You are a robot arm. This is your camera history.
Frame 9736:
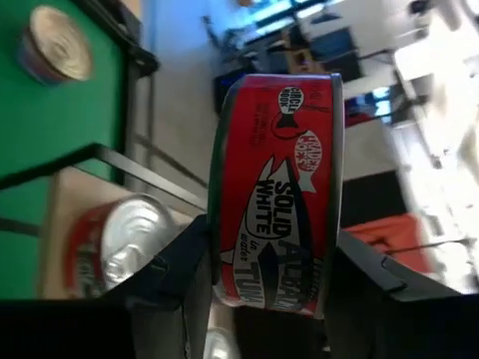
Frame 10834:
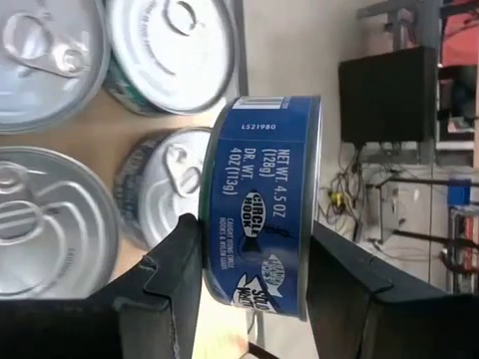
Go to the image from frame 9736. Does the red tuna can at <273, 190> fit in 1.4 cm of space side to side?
no
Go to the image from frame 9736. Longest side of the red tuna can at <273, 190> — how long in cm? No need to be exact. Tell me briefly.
It's about 7 cm long.
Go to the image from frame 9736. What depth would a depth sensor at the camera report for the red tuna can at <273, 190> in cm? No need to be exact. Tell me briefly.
I'd say 8 cm.
